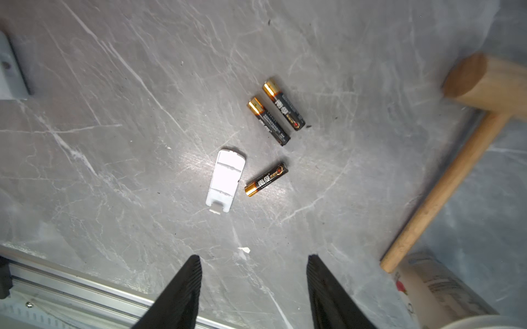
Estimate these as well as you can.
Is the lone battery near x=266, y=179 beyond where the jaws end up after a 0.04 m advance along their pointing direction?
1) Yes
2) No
1) Yes
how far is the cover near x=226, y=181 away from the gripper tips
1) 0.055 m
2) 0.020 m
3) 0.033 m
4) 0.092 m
4) 0.092 m
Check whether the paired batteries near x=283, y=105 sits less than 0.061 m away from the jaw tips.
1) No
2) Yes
1) No
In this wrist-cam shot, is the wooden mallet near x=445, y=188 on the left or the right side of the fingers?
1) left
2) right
2) right
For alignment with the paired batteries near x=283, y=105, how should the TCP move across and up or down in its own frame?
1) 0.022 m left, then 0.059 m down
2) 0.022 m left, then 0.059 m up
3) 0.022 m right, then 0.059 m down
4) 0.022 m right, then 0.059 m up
4) 0.022 m right, then 0.059 m up
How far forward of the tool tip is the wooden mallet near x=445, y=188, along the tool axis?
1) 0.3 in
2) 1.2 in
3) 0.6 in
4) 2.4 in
4) 2.4 in
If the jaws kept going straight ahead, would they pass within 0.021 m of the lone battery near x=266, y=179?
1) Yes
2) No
1) Yes
